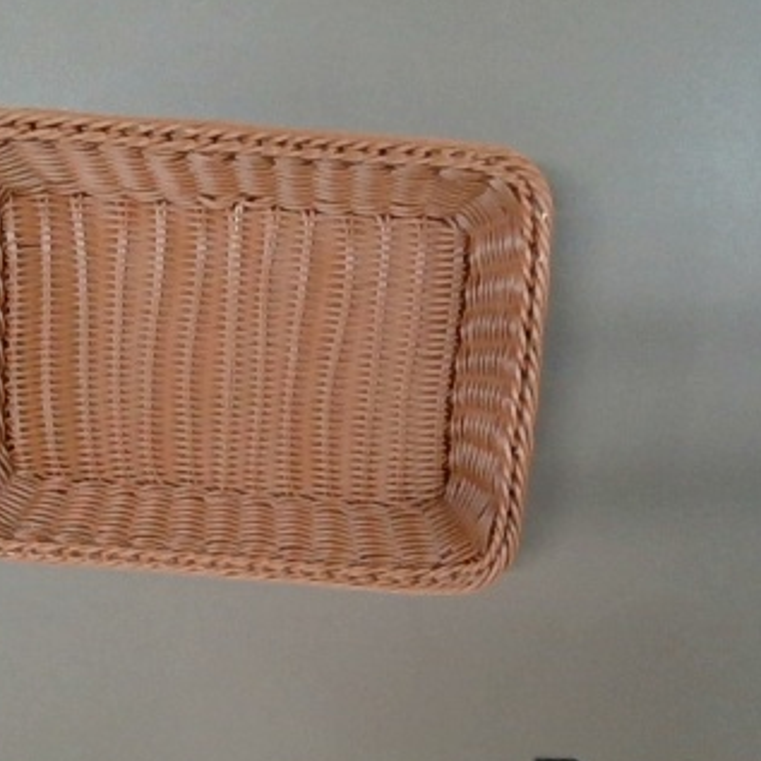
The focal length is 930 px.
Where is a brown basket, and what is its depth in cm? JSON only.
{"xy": [217, 349], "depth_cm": 56.2}
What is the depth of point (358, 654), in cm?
60.6
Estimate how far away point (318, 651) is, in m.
0.606
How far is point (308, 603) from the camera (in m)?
0.600
